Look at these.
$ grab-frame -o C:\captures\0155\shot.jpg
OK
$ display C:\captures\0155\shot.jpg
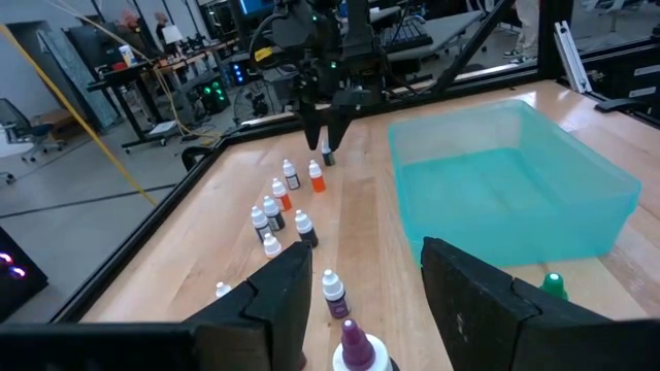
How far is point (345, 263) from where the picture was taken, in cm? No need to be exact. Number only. 36
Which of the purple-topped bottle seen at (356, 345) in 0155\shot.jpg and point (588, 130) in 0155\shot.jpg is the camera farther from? point (588, 130) in 0155\shot.jpg
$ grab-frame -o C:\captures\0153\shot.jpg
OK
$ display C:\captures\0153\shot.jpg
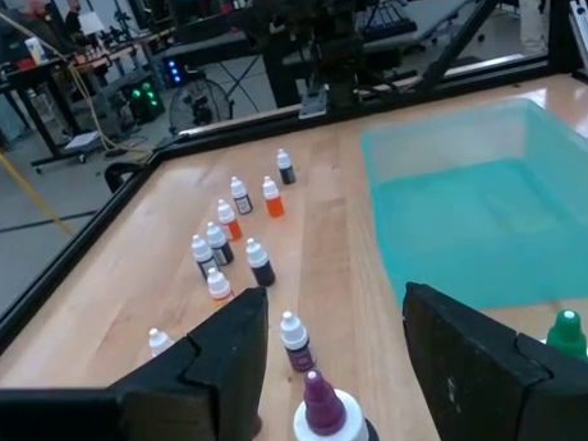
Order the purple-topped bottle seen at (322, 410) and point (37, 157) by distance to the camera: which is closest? purple-topped bottle seen at (322, 410)
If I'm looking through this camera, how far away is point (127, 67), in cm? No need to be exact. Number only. 456
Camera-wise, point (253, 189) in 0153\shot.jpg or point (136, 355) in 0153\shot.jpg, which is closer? point (136, 355) in 0153\shot.jpg
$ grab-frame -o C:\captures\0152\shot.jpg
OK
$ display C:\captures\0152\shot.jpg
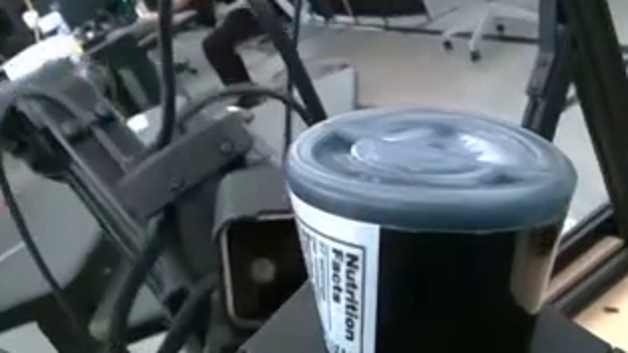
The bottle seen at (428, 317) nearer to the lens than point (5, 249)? Yes
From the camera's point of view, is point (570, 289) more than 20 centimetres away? Yes
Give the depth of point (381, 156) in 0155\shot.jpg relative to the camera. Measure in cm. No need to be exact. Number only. 56
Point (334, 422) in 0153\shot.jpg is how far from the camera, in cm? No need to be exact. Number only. 15
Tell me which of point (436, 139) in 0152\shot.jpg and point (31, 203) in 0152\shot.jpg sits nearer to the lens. point (436, 139) in 0152\shot.jpg
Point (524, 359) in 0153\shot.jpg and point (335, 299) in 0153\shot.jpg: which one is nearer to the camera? point (524, 359) in 0153\shot.jpg
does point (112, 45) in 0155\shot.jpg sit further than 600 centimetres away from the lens No
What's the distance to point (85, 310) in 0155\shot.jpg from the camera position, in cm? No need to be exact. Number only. 39
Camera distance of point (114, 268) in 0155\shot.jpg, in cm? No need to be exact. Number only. 44
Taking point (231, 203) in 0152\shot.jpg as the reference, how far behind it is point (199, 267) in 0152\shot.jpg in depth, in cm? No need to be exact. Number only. 5
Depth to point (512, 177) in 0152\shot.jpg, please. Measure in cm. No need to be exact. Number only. 7
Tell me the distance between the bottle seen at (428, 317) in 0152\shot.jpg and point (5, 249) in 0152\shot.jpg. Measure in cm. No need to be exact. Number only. 97
